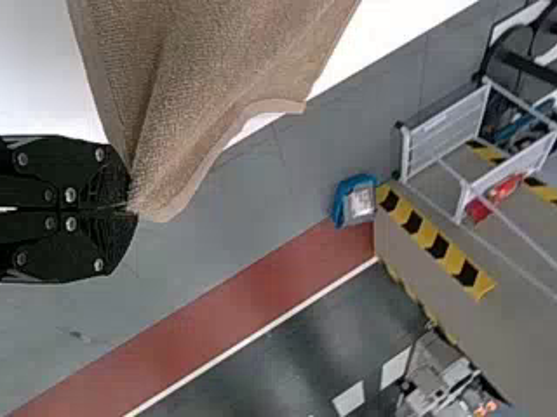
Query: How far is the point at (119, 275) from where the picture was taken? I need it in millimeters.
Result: 1691 millimeters
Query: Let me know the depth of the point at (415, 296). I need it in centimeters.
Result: 259.7 centimeters
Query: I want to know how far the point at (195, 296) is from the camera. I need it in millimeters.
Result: 2103 millimeters
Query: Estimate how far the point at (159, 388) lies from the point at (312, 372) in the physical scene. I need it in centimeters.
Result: 205.9 centimeters
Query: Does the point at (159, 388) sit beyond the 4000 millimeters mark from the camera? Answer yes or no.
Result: no
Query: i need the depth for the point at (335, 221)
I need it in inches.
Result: 85.3 inches
